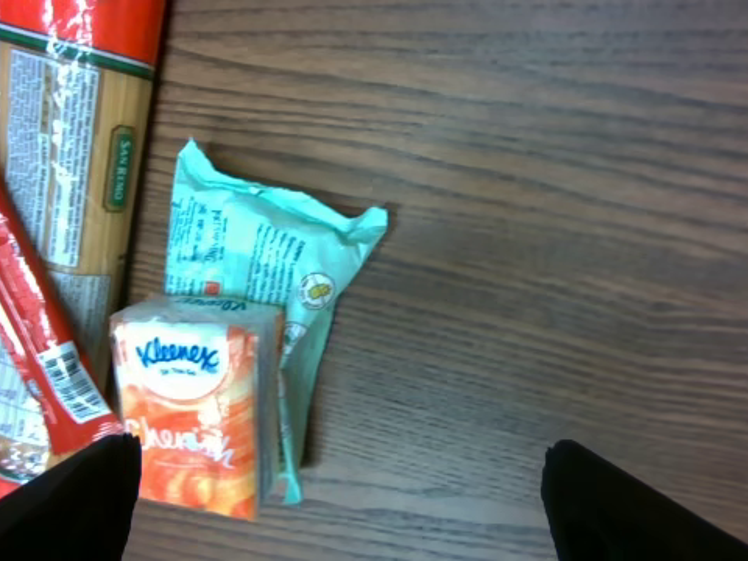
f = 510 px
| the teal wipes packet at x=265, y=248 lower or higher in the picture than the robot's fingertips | higher |
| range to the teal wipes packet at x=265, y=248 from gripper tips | 4 inches |
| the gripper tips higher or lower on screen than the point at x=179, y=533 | higher |
